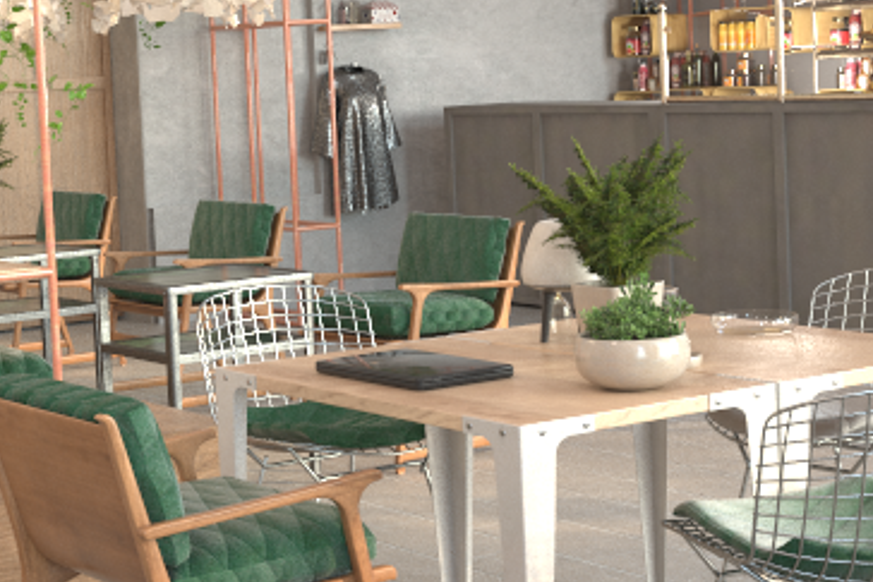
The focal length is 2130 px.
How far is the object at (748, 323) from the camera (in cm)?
531.1
